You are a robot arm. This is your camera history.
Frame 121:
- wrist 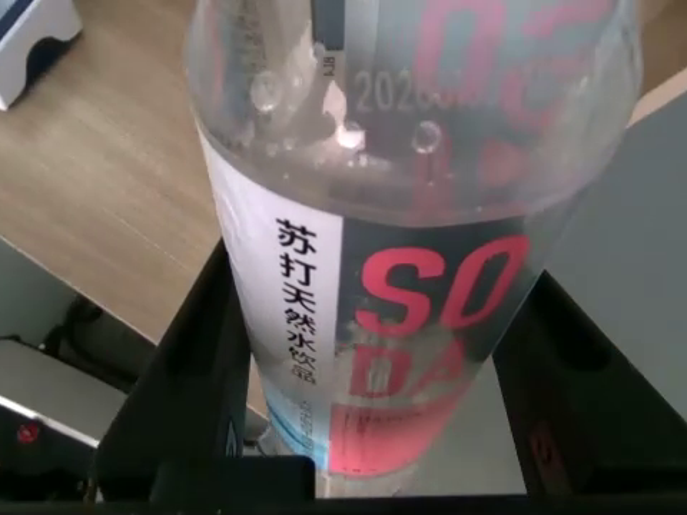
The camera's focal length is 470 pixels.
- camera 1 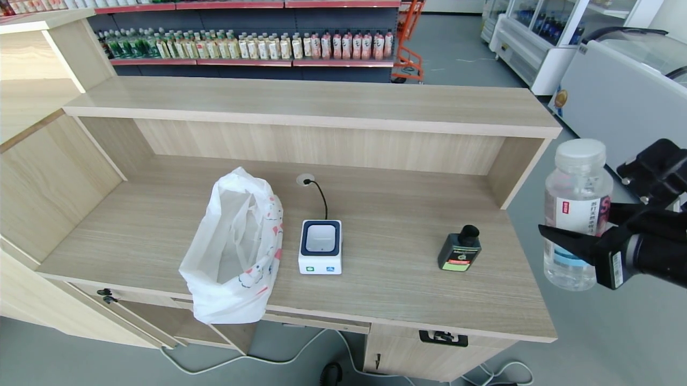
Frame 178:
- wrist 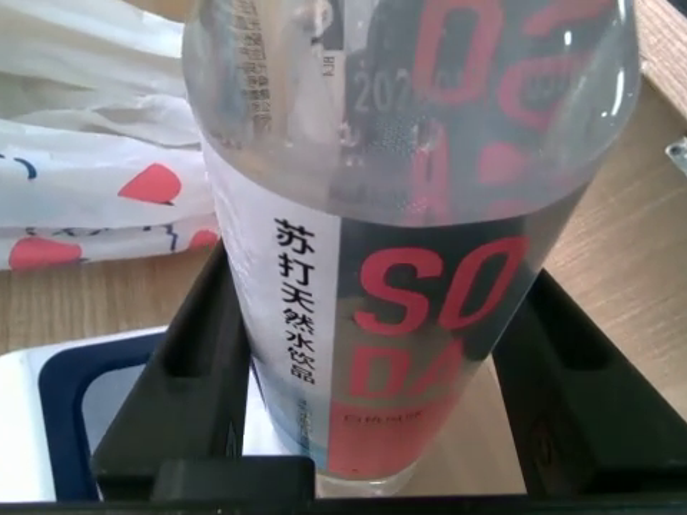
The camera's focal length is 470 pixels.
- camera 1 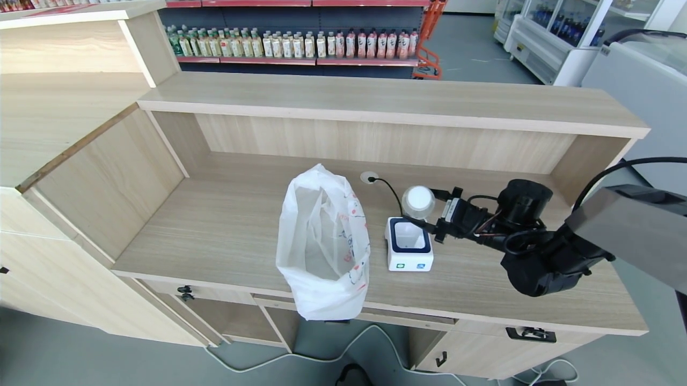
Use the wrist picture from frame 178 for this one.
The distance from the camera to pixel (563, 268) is 0.358m.
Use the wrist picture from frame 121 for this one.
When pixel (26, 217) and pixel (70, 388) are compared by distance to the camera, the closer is pixel (26, 217).
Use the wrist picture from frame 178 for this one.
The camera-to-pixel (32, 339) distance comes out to 0.197m.
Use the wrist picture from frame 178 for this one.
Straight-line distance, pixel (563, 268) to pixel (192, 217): 0.274m.
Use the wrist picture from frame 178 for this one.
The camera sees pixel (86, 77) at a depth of 0.289m.
